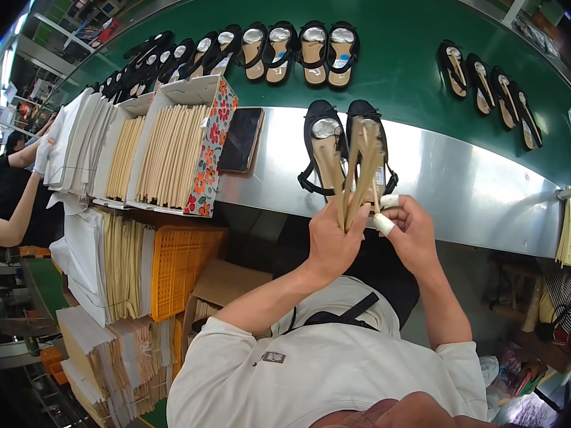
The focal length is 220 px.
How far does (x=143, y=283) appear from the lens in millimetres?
672

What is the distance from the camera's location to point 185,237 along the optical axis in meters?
0.893

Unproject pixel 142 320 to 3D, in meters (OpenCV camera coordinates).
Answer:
(-0.616, 0.460, 0.716)

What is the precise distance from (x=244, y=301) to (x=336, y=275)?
169 mm

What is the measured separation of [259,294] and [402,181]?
1.389m

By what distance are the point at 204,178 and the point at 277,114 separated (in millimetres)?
1277

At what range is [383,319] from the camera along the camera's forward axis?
1.351 feet

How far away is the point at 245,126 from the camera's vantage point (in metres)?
0.469

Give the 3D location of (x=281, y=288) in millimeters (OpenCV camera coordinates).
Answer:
(-7, 121, 341)

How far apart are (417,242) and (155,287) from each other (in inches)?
34.15

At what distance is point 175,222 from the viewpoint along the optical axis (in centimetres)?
83.3

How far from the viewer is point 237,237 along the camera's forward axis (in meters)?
1.284

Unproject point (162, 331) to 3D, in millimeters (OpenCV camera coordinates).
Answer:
(-621, 592, 862)

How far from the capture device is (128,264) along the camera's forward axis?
1.961 feet

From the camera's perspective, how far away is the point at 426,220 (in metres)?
0.278

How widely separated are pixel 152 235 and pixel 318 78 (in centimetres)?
74.1

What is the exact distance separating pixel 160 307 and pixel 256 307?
673mm

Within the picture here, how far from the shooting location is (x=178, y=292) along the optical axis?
0.878 m
